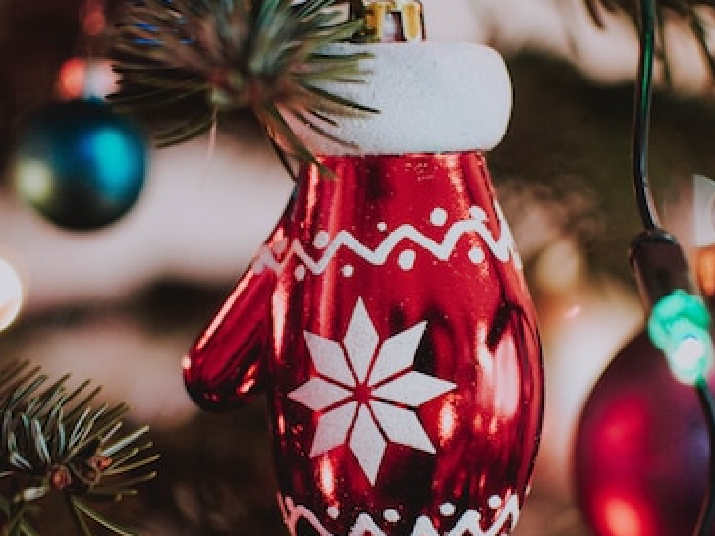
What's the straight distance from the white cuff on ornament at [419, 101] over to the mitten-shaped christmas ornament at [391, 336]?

3.7 cm.

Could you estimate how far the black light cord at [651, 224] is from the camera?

30.1 cm.

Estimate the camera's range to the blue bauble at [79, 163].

38.5 cm.

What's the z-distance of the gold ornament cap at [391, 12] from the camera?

28.7 cm.

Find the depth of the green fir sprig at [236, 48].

23.8 cm.

